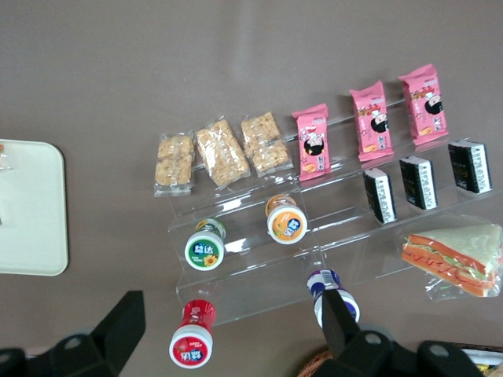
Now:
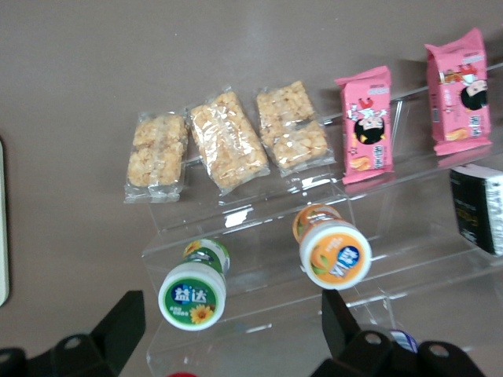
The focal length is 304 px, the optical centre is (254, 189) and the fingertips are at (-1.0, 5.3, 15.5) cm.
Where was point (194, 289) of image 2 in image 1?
[206, 246]
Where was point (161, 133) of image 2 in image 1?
[177, 149]
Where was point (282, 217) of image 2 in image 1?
[260, 203]
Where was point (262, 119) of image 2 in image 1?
[245, 138]
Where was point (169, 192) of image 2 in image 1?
[183, 188]
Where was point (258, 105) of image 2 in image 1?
[242, 129]
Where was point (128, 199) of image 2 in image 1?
[156, 194]
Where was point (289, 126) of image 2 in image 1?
[263, 144]
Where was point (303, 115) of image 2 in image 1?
[272, 135]
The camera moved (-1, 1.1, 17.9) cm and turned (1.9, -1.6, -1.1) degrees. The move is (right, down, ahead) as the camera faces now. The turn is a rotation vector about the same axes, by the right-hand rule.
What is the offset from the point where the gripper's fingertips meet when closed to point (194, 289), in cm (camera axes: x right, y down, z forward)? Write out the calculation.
In image 1: (206, 246)
Lens distortion: small
Without the rotation = (206, 246) rotated by (-1.9, 1.6, 1.1) degrees = (213, 255)
Shift in y = 255 - 289 = -34 px
Pixels from centre = 255 - 189 = 66 px
Depth = (focal length × move down - pixels from centre × move ahead) / shift = (304 × 1.1 - 66 × 17.9) / (-34) = (334.4 - 1181.4) / (-34) = -847 / (-34) = 24.9 cm
Right of the camera = (x - centre x) × depth / focal length = (194 - 254) × 24.9 / 304 = -4.9 cm
Down from the camera = (y - centre y) × depth / focal length = (289 - 189) × 24.9 / 304 = 8.2 cm
Offset = (right, down, depth) - fingertips = (-4.9, 8.2, 24.9) - (-1.0, 5.3, 15.5) = (-3.9, 2.9, 9.4) cm
Between the fingers? no
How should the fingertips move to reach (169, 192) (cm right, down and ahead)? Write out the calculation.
In image 1: (183, 188)
Lens distortion: small
Without the rotation = (183, 188) rotated by (-1.9, 1.6, 1.1) degrees = (192, 197)
Shift in x = 192 - 169 = 23 px
Pixels from centre = 192 - 254 = -62 px
Depth = (focal length × move right - pixels from centre × move ahead) / shift = (304 × (-1) - (-62) × 17.9) / 23 = (-304 - (-1109.8)) / 23 = 805.8 / 23 = 35.0 cm
Right of the camera = (x - centre x) × depth / focal length = (169 - 254) × 35.0 / 304 = -9.8 cm
Down from the camera = (y - centre y) × depth / focal length = (192 - 189) × 35.0 / 304 = 0.3 cm
Offset = (right, down, depth) - fingertips = (-9.8, 0.3, 35.0) - (-1.0, 5.3, 15.5) = (-8.8, -5.0, 19.5) cm
Between the fingers? no
